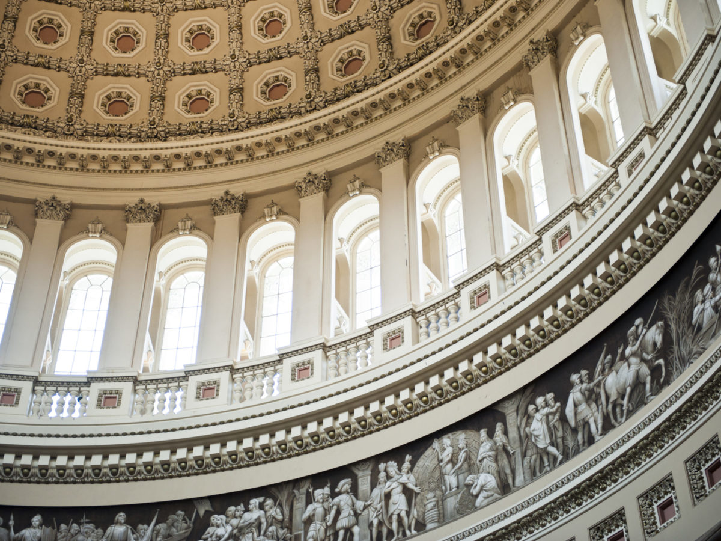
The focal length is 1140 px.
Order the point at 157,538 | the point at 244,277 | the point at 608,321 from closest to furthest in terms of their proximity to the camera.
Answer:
the point at 608,321, the point at 157,538, the point at 244,277

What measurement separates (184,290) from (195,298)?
1.32ft

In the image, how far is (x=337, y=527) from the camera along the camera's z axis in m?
20.0

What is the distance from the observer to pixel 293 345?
2288cm

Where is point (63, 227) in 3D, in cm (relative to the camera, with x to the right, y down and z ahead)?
(-697, -101, 2675)

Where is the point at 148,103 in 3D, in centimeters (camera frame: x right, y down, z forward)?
(-550, -433, 2947)

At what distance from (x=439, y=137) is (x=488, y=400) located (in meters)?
7.59

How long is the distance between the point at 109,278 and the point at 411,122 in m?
8.08

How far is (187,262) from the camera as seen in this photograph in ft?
89.3

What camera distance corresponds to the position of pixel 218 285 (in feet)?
83.0

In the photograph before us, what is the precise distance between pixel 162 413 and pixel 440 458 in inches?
250

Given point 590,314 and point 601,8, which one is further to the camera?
point 601,8

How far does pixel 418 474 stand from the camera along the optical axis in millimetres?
19656

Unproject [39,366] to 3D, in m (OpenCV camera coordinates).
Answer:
(-6.82, 2.05, 24.17)

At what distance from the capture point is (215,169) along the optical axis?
2758 cm

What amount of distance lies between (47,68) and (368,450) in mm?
14984

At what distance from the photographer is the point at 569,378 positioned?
715 inches

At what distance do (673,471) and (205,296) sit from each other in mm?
12781

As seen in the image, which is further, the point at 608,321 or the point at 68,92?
the point at 68,92

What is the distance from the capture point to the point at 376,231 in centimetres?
2584

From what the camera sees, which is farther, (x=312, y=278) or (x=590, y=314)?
(x=312, y=278)

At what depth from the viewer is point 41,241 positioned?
26.2 metres

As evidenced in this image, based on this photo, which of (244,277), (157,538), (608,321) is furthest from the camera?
(244,277)
